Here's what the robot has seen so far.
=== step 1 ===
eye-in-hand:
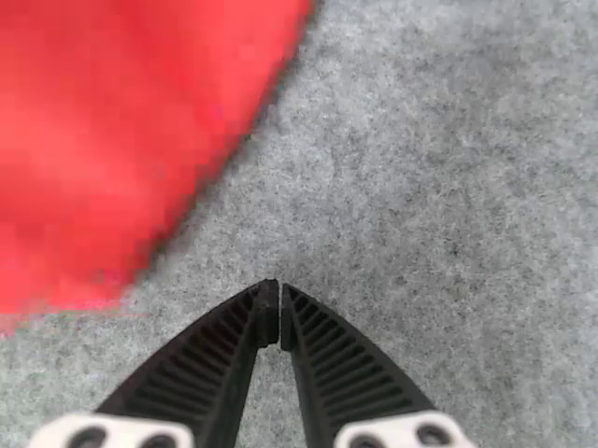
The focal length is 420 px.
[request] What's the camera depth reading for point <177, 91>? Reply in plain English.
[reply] 6 inches from the camera.
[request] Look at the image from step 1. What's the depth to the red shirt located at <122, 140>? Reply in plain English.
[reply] It's 5 inches away.
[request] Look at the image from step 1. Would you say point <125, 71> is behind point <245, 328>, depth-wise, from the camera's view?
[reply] Yes.
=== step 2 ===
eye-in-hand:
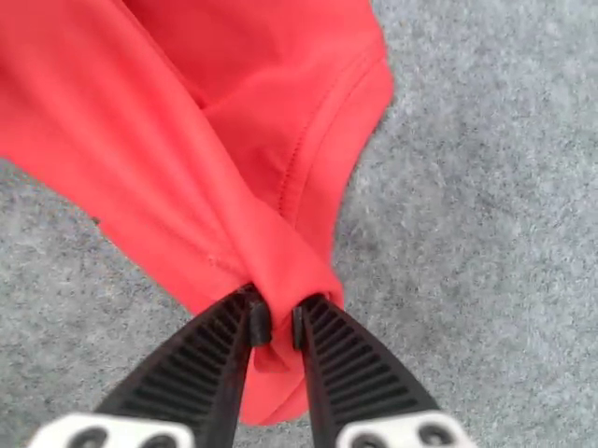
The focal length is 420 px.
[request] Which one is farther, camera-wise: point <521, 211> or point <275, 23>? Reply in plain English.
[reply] point <521, 211>
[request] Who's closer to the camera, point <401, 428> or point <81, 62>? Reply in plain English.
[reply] It looks like point <401, 428> is nearer.
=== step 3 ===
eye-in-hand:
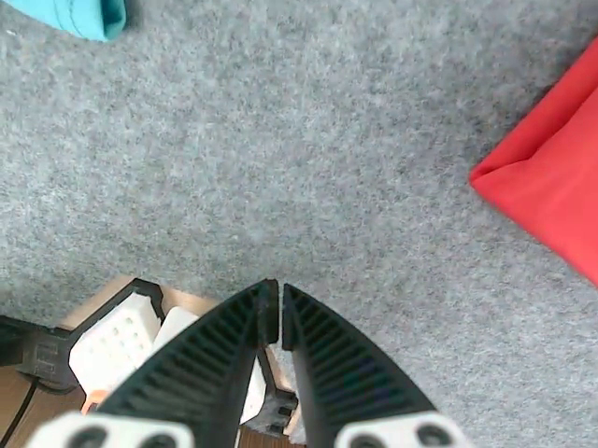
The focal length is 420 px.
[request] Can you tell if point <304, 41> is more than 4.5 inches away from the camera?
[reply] Yes.
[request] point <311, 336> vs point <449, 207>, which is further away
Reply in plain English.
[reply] Looks like point <449, 207>.
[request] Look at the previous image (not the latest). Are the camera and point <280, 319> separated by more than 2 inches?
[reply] Yes.
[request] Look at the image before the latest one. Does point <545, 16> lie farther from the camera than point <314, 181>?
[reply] Yes.
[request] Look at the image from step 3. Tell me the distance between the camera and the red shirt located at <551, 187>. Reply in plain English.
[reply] Its depth is about 7 inches.
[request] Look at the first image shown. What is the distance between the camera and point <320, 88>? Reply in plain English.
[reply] I'd say 6 inches.
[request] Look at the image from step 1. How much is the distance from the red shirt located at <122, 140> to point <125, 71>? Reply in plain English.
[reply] My estimate is 1 inch.
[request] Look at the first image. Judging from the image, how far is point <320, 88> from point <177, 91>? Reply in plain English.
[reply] About 2 inches.
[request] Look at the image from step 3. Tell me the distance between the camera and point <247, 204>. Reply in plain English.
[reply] Estimated at 8 inches.
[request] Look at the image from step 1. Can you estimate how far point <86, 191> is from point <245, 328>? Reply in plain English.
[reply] Around 3 inches, point to point.
